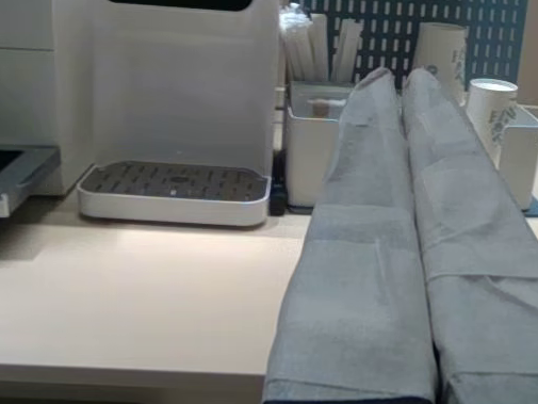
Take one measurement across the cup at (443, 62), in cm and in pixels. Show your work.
True size: about 5.9 cm
Opposite edges: (413, 62), (465, 63)
Apparent size = sqrt((465 - 413)^2 + (63 - 62)^2) = 52 px
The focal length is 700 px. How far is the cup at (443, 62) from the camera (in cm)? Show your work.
Distance from the camera = focal length * true size / apparent size = 700 * 5.9 / 52 = 79.4 cm
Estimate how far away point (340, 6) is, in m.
0.818
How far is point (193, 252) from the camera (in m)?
0.642
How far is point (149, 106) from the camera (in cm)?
74.7
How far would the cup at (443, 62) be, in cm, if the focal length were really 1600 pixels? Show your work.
Distance from the camera = focal length * true size / apparent size = 1600 * 5.9 / 52 = 181.5 cm
